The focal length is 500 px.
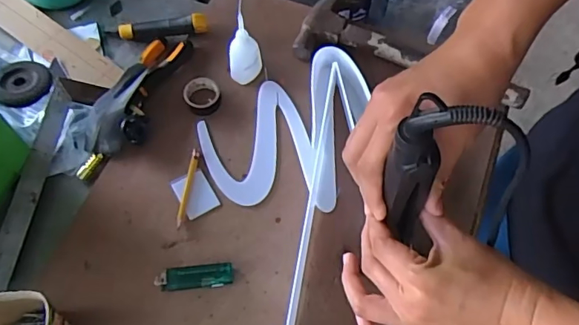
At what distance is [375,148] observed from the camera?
36.5 centimetres

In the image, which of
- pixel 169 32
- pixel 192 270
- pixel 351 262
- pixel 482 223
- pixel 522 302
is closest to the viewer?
pixel 522 302

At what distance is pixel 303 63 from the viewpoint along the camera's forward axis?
0.66 metres

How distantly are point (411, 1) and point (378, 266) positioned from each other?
1.542 feet

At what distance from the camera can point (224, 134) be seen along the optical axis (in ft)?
2.02

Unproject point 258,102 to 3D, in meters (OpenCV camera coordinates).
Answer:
(-0.039, -0.075, 0.631)

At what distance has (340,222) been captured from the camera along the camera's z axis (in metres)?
0.56

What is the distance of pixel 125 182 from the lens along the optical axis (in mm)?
581

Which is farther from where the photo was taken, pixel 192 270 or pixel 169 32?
pixel 169 32

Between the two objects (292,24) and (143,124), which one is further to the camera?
(292,24)

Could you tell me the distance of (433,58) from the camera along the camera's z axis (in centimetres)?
37.7

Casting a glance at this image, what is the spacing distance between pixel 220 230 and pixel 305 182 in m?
0.11

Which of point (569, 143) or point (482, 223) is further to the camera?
point (482, 223)

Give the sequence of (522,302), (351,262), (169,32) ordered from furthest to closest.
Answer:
(169,32), (351,262), (522,302)

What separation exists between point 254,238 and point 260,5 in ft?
1.08

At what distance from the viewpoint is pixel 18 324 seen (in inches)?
19.44

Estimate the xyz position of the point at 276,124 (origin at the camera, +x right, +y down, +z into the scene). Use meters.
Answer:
(-0.016, -0.048, 0.623)

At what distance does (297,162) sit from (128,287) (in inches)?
9.20

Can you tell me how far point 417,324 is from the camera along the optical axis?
1.219 feet

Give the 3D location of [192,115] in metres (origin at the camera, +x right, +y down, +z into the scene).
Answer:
(-0.120, -0.059, 0.622)

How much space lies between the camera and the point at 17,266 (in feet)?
1.83

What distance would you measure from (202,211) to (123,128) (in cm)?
13.8

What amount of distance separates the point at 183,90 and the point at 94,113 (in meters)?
0.11
